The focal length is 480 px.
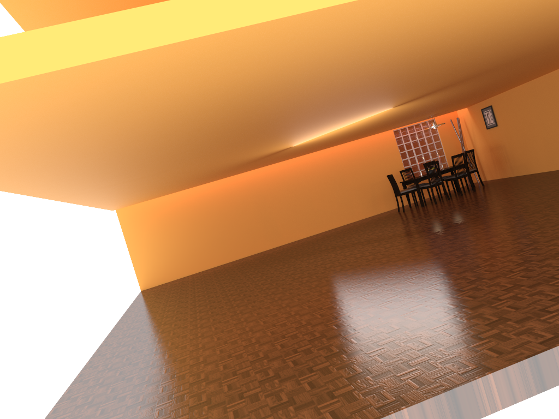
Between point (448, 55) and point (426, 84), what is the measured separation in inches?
51.2

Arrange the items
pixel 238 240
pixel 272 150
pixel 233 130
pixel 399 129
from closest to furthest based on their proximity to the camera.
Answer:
1. pixel 233 130
2. pixel 272 150
3. pixel 238 240
4. pixel 399 129

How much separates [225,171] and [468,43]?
519cm

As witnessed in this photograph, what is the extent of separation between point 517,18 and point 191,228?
7857 mm

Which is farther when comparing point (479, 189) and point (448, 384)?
point (479, 189)

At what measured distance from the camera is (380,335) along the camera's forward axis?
3.02 meters

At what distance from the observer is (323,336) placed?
3.35m

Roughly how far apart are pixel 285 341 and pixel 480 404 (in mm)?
1626

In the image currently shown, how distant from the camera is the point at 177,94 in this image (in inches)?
105

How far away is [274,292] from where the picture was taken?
17.9ft

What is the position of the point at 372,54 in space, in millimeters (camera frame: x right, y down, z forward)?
(596, -998, 3121)

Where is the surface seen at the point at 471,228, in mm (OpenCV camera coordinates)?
(2268, 222, 5707)

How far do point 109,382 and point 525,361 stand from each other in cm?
304

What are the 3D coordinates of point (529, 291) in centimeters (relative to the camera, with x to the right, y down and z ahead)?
(155, 51, 300)

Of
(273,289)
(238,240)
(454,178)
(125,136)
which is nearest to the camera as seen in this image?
(125,136)

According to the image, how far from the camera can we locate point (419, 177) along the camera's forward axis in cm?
968

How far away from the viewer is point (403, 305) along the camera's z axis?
349cm

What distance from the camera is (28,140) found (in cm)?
267

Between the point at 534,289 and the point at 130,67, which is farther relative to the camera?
the point at 534,289

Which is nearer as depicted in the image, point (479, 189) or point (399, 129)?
point (479, 189)

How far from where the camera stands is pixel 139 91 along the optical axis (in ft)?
7.88

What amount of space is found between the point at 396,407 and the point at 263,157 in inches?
242

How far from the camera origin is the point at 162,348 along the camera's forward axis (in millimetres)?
4403
